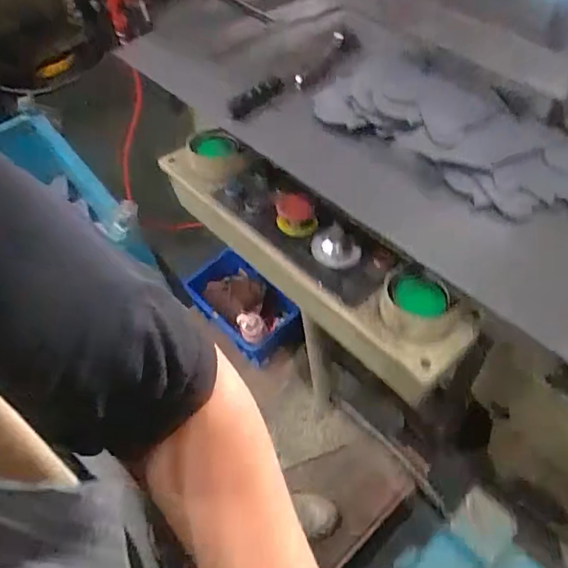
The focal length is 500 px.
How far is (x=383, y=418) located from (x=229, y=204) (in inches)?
30.00

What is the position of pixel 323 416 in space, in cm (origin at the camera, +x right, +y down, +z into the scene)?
(10.5, 33.6, 128.7)

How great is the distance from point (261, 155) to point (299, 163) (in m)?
0.070

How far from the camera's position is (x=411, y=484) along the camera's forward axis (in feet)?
4.012

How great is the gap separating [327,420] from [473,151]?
849 millimetres

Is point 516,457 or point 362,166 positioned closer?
point 362,166

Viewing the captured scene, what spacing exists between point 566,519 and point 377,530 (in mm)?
418

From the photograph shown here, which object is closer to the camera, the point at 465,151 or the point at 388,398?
the point at 465,151

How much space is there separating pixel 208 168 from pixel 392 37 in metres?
0.373

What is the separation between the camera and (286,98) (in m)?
0.774

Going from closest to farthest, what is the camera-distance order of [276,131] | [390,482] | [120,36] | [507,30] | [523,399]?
[507,30] → [276,131] → [523,399] → [120,36] → [390,482]

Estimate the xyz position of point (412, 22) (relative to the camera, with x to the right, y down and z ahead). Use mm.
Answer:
(202, -410, 745)

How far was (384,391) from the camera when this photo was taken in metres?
1.276

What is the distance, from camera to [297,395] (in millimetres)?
1355

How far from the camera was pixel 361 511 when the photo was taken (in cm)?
122.5

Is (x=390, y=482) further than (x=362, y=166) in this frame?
Yes

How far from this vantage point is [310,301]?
69.2 cm

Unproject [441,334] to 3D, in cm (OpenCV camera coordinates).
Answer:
(19.0, 6.0, 58.4)

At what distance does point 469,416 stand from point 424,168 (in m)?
0.770

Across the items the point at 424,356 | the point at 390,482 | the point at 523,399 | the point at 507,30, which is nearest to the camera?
the point at 424,356

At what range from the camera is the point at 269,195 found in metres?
0.766

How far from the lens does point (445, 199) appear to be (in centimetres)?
64.7

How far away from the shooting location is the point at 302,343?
1.402 m
